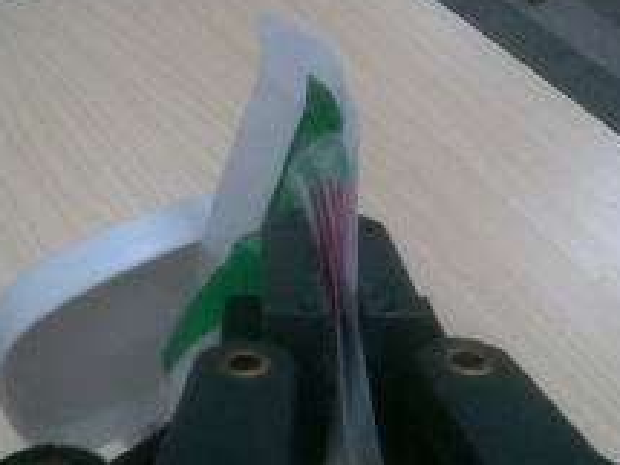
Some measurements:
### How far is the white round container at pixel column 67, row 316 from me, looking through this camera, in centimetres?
I'd estimate 12.4 cm.

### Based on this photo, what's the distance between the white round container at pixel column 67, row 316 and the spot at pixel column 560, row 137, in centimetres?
approx 39.1 cm

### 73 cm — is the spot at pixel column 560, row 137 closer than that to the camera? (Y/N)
Y

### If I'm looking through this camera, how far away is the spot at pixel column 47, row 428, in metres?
That's 0.151 m.

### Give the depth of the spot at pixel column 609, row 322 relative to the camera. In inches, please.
I'd say 14.0 in.

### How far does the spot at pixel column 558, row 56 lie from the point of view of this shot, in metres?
It's about 1.562 m away.

